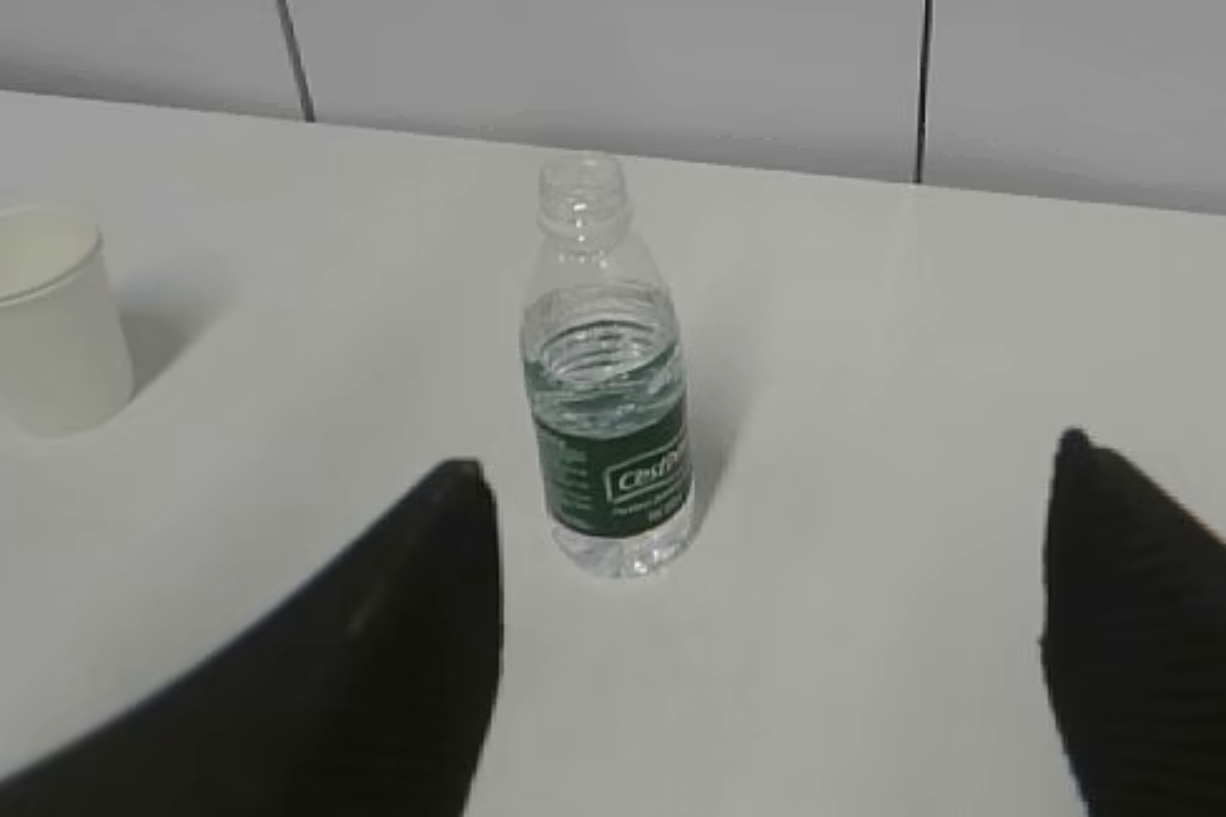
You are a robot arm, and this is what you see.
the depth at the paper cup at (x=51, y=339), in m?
Estimated at 0.540 m.

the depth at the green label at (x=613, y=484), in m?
Estimated at 0.464 m.

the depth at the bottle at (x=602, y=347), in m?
Estimated at 0.442 m.

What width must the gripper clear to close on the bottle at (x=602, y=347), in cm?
Looks like 5.7 cm.

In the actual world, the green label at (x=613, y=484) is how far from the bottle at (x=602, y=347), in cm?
roughly 5.8 cm

